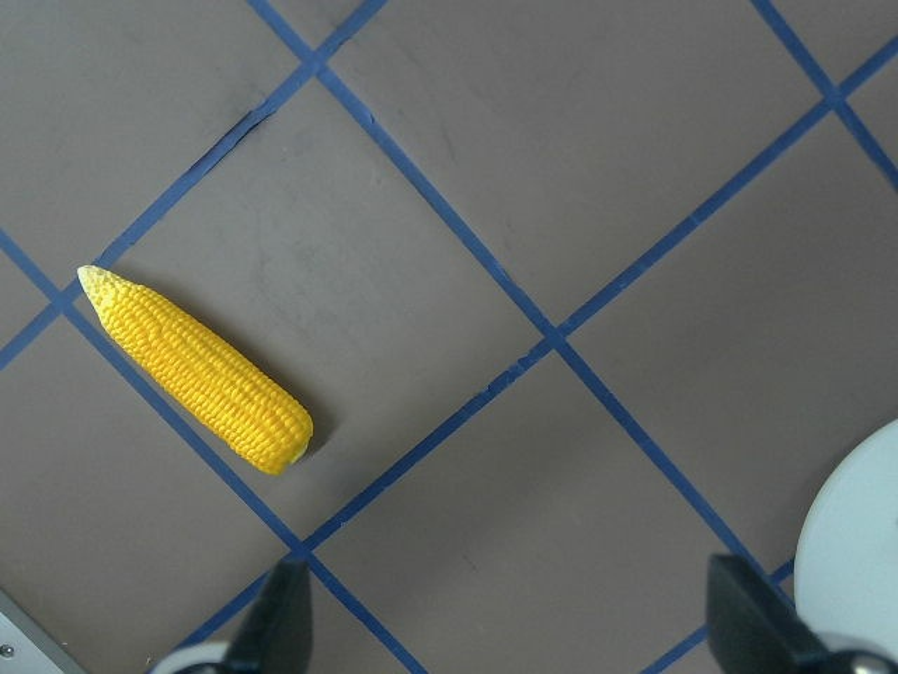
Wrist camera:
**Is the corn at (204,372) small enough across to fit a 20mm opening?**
no

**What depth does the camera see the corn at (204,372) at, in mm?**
403

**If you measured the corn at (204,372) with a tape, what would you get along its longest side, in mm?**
185

